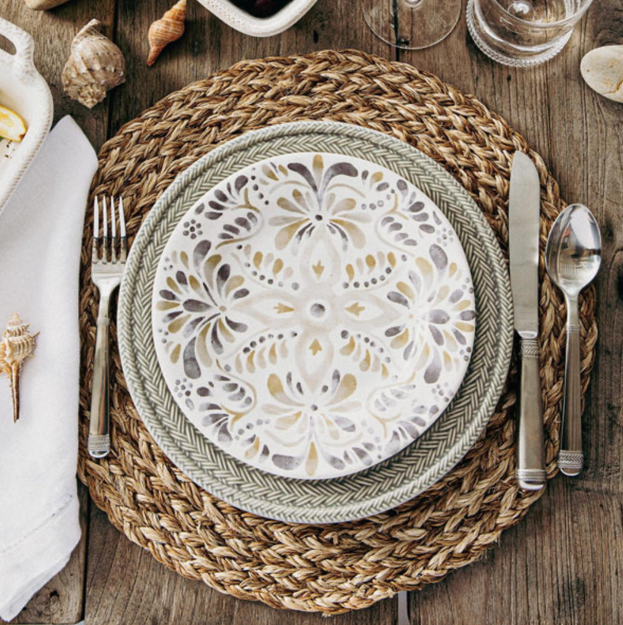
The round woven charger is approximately 36.4 cm in width.
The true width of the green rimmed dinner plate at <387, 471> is 27.2 cm.
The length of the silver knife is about 23.9 cm.
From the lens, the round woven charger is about 70.0 cm away.
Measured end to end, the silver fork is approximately 18.6 cm.
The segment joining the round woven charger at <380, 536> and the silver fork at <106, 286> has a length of 26.5 cm.
